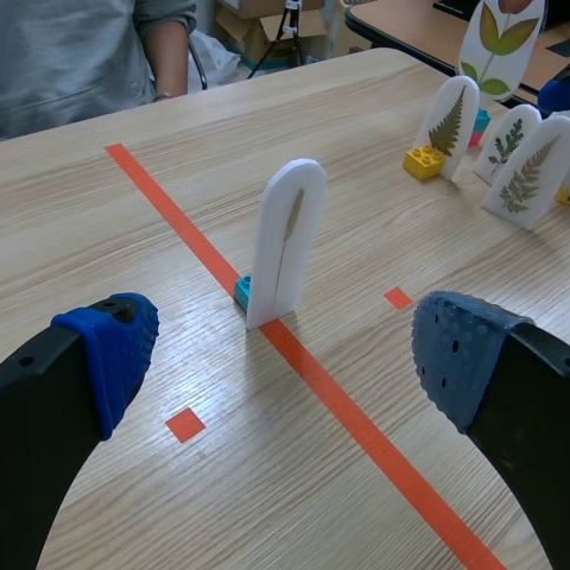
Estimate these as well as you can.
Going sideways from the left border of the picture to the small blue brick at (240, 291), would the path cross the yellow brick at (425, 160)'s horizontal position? No
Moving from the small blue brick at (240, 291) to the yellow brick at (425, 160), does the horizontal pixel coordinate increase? Yes
